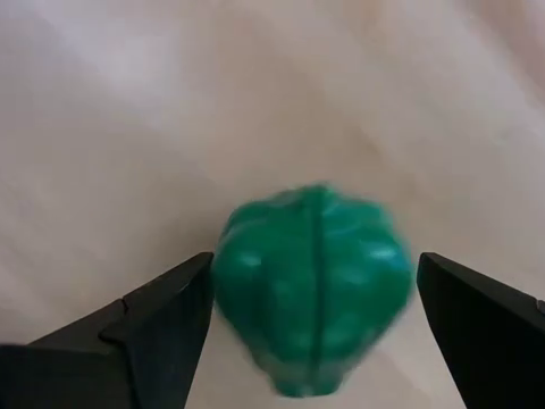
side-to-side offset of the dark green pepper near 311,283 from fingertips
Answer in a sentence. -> With respect to the gripper tips, the lateral displacement of the dark green pepper near 311,283 is 0.005 metres to the left.
